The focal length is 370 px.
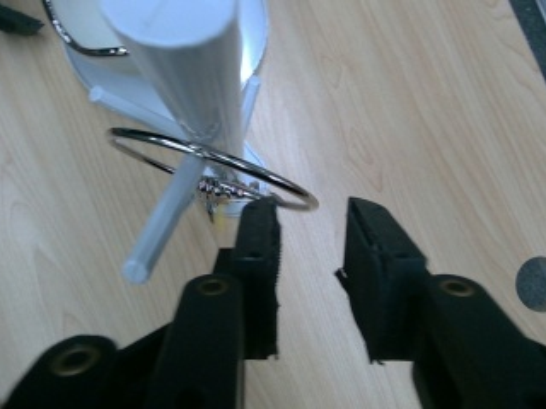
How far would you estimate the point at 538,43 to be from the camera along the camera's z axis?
100.7 centimetres

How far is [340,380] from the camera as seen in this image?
12.04 inches

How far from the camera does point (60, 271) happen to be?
0.29 meters

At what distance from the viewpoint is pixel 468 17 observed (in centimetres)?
33.4

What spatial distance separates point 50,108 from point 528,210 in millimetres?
419

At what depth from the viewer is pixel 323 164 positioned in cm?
31.5

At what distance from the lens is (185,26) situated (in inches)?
2.10

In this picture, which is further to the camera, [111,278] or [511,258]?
[511,258]

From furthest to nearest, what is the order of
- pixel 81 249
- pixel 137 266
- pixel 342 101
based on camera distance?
pixel 342 101 > pixel 81 249 > pixel 137 266

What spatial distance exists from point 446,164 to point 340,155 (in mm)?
96

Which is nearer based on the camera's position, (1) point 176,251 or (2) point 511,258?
(1) point 176,251

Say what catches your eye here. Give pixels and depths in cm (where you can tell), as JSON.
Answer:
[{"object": "glossy metal ring", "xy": [212, 161]}, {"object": "smooth white post", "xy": [191, 69], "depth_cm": 6.1}]

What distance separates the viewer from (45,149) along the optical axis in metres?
0.30

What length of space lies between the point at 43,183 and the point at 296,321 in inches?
9.15

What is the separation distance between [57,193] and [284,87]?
0.672ft

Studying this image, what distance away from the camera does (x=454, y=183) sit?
12.74 inches

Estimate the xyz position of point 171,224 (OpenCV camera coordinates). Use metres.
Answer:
(-0.028, 0.005, 0.101)

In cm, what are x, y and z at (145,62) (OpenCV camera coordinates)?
(-2.0, -2.3, 5.9)
